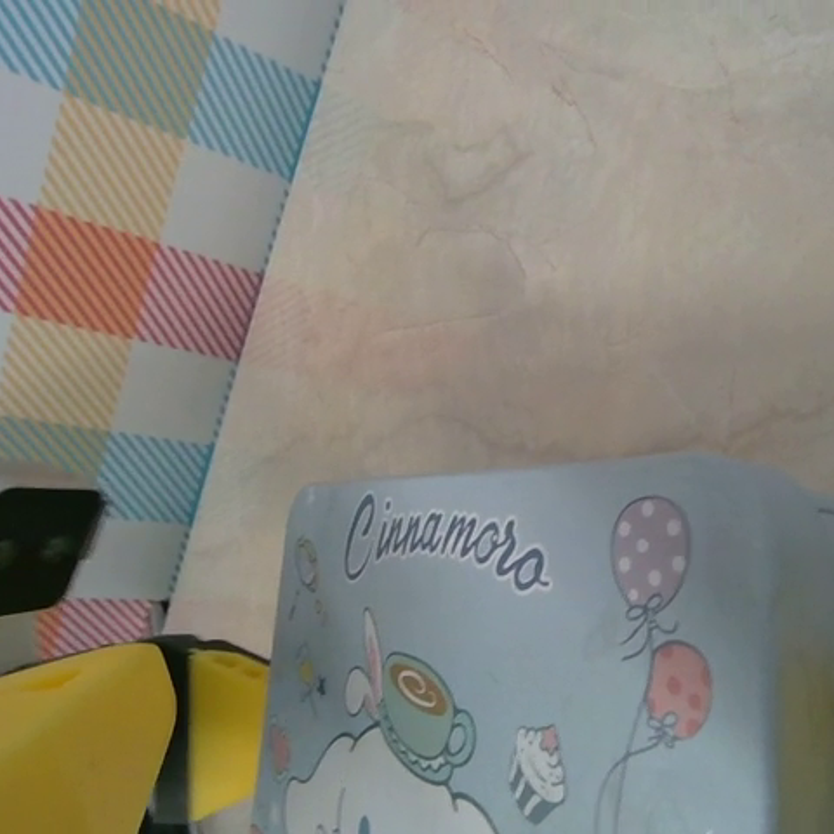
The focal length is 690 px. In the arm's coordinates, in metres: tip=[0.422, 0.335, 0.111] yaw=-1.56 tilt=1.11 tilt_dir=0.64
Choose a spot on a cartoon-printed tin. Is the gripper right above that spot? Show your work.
Cartoon-printed tin: pixel (586, 647)
Spot straight below the gripper: (614, 674)
Offset right in the picture ≈ -0.006 m
Offset up in the picture ≈ 0.004 m
Picture right, in the arm's axes = (cos(yaw), sin(yaw)) = (cos(-1.56), sin(-1.56)) = (0.011, -1.000)
Picture up, in the arm's axes = (-sin(yaw), cos(yaw)) = (1.000, 0.011)
Move = offset right × picture right + offset up × picture up = -0.006 × (0.011, -1.000) + 0.004 × (1.000, 0.011) = (0.004, 0.006) m
Target = tip + move = (0.422, 0.335) + (0.004, 0.006) = (0.426, 0.341) m
Length of the move = √(0.004² + 0.006²) = 0.007 m
Lined up (within 0.02 m)? 0.007 < 0.02, so yes
